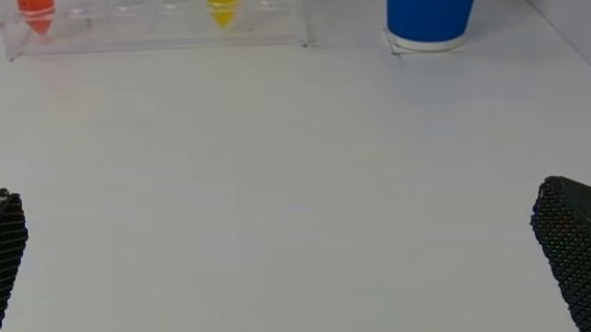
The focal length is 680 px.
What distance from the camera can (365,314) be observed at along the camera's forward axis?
0.29 meters

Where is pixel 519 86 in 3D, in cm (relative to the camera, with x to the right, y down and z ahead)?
(14.9, -5.2, 47.9)

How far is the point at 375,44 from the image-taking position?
53.7 cm

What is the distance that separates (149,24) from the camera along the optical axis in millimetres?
554

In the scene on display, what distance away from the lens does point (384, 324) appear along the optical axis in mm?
290

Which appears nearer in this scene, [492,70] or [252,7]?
[492,70]

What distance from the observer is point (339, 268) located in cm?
32.0

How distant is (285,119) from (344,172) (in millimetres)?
68

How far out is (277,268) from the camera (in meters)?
0.32

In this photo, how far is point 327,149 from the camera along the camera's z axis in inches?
16.08

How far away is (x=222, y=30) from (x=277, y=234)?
0.811ft

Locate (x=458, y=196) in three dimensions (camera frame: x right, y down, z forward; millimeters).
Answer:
(86, 17, 370)

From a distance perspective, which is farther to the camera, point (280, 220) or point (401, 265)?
point (280, 220)

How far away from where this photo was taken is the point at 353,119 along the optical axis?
1.443 ft

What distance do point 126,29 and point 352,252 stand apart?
0.31 meters

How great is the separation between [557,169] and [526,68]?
12.9 cm

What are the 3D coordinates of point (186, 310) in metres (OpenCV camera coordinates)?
(-0.049, 0.064, 0.294)

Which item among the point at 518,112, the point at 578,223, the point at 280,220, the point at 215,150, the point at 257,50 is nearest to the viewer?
the point at 578,223

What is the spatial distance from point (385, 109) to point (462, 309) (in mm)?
181

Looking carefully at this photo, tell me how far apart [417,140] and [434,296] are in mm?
135

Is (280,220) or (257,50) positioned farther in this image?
(257,50)

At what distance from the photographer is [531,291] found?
30.9 centimetres

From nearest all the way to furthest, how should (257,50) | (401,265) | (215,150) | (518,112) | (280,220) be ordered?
(401,265) → (280,220) → (215,150) → (518,112) → (257,50)
